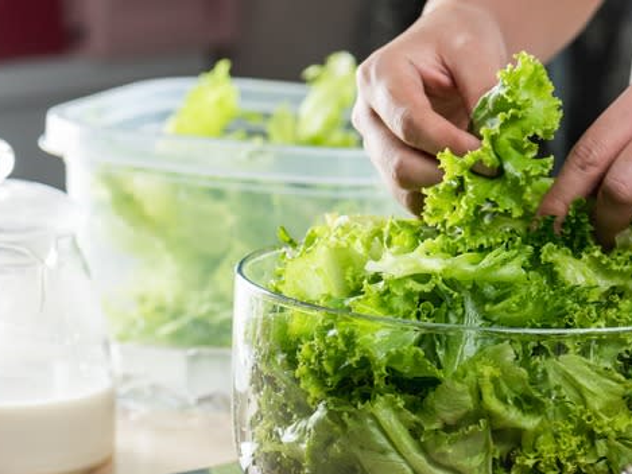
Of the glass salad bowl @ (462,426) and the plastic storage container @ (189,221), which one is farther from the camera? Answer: The plastic storage container
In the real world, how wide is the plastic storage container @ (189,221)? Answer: ~0.24 meters
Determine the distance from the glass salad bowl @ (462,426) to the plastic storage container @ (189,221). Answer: ~0.49 meters
